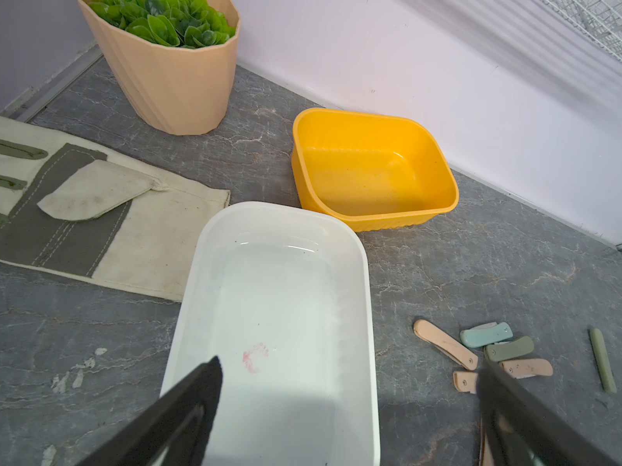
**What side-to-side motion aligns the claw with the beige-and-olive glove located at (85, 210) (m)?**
left: 0.242m

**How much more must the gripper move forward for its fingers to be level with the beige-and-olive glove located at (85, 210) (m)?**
approximately 0.168m

